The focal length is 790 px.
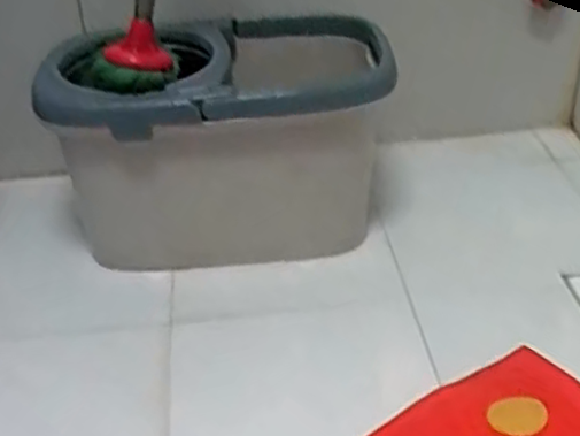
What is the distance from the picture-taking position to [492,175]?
112.2cm

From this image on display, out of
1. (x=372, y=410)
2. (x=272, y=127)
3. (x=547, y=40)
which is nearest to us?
(x=372, y=410)

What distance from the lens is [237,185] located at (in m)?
0.99

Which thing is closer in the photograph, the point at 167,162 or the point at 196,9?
the point at 167,162

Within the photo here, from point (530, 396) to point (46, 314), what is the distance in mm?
576

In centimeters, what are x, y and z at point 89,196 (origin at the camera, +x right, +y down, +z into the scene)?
(-25.8, -2.8, 101.4)

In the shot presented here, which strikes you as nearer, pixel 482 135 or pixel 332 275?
pixel 332 275

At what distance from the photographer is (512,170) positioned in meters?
1.13

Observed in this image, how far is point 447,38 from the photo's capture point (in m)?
1.21

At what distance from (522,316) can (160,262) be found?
45.8cm

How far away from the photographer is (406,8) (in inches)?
46.35

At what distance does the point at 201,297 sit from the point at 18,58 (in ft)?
2.17

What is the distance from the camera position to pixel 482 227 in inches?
42.32

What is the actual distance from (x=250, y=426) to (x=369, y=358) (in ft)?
0.57

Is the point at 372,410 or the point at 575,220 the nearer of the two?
the point at 372,410

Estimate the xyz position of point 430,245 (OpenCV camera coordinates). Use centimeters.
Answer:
(18.7, 3.7, 106.7)

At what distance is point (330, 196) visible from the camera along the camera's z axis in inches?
41.30

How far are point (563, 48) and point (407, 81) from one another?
25.2 cm

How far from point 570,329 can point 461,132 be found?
0.42m

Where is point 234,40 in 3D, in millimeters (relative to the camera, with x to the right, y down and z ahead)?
(-76, -244, 1101)

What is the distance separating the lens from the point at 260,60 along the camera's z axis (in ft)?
3.72

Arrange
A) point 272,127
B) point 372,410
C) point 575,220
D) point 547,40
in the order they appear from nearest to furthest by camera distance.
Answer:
point 372,410 → point 272,127 → point 575,220 → point 547,40

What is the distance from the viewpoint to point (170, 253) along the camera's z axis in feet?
3.37
